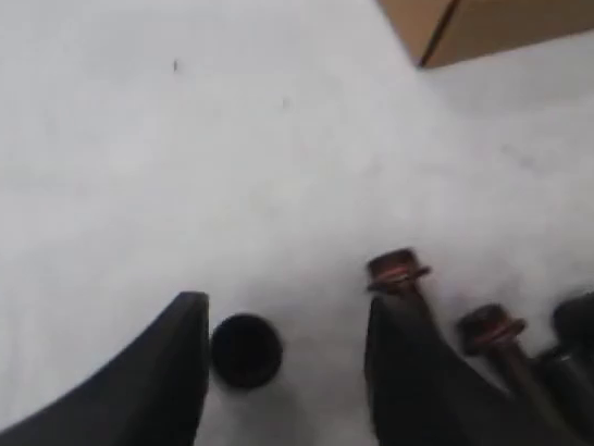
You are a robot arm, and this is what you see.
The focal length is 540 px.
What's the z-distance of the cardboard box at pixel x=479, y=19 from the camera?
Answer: 18.8 cm
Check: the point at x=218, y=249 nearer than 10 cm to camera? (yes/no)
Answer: no
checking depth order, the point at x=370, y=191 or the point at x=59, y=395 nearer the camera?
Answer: the point at x=59, y=395
